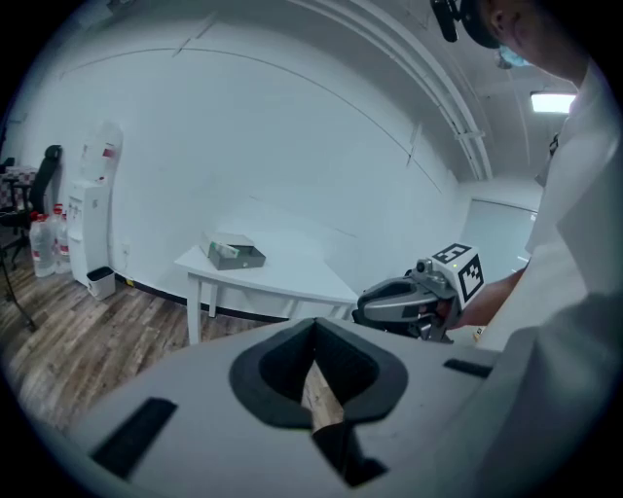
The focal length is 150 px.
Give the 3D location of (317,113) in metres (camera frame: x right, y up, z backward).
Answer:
(0.044, 1.030, -0.884)

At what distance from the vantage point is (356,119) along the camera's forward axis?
0.98 metres

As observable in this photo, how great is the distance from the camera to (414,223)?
1453 millimetres

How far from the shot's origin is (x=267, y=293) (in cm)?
57.8

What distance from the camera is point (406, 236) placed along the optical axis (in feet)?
4.80

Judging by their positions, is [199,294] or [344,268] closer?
[199,294]

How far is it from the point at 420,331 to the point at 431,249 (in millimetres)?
2087

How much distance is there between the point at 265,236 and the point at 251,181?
0.40 m

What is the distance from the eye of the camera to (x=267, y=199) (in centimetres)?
97.0

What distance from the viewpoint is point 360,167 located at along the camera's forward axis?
3.633 ft

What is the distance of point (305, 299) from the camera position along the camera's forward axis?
2.109ft

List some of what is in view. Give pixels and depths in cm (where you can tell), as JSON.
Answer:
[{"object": "water dispenser", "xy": [98, 210]}, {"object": "container", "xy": [241, 257], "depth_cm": 56.9}]

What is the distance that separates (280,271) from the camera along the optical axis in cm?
72.4

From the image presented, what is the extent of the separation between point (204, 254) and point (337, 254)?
978 mm

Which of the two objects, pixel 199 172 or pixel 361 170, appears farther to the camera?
pixel 361 170

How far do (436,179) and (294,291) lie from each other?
6.912ft

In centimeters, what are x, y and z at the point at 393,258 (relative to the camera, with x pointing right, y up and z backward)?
(89.7, -11.0, -148.9)
